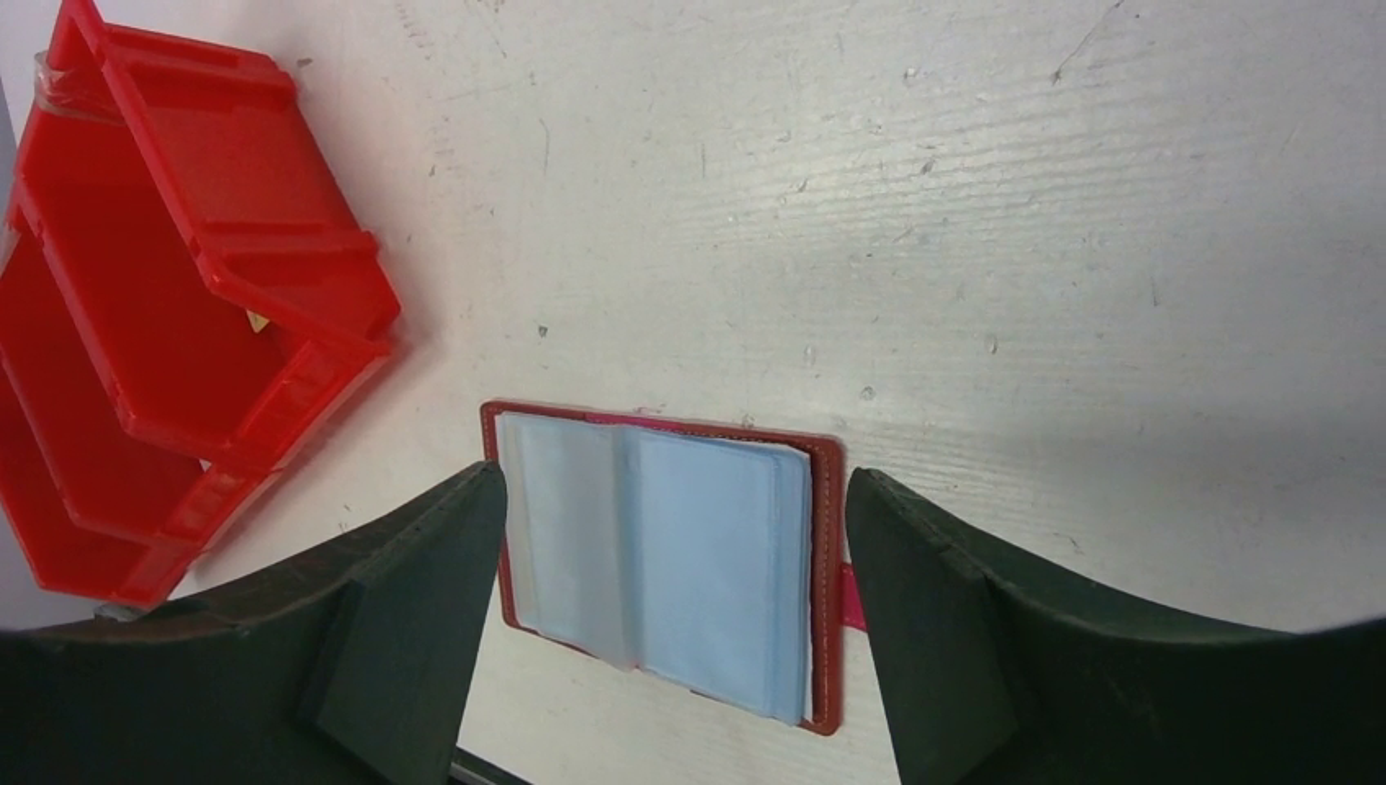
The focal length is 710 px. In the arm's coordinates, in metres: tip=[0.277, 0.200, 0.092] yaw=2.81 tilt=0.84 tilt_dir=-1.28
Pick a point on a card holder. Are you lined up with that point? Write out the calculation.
Card holder: at (670, 568)
Where the gripper would land if lowered straight down: (829, 397)
Offset right in the image: about -0.053 m
Offset up in the image: about -0.068 m
Image right, in the arm's axes = (cos(yaw), sin(yaw)) = (cos(2.81), sin(2.81)) = (-0.946, 0.326)
Image up, in the arm's axes = (-sin(yaw), cos(yaw)) = (-0.326, -0.946)
Move = offset right * image right + offset up * image up = -0.053 * (-0.946, 0.326) + (-0.068) * (-0.326, -0.946) = (0.072, 0.047) m
New position = tip + move = (0.277, 0.200) + (0.072, 0.047) = (0.349, 0.247) m
Length of the move = sqrt(0.072^2 + 0.047^2) = 0.086 m
Lined up (within 0.02 m)? 0.086 >= 0.02, so no
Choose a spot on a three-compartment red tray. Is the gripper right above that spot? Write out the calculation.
Three-compartment red tray: at (156, 318)
Where the gripper would land if lowered straight down: (829, 397)
Offset right in the image: about -0.325 m
Offset up in the image: about 0.008 m
Image right, in the arm's axes = (cos(yaw), sin(yaw)) = (cos(2.81), sin(2.81)) = (-0.946, 0.326)
Image up, in the arm's axes = (-sin(yaw), cos(yaw)) = (-0.326, -0.946)
Move = offset right * image right + offset up * image up = -0.325 * (-0.946, 0.326) + 0.008 * (-0.326, -0.946) = (0.305, -0.114) m
New position = tip + move = (0.277, 0.200) + (0.305, -0.114) = (0.582, 0.086) m
Length of the move = sqrt(0.305^2 + (-0.114)^2) = 0.326 m
Lined up (within 0.02 m)? 0.326 >= 0.02, so no
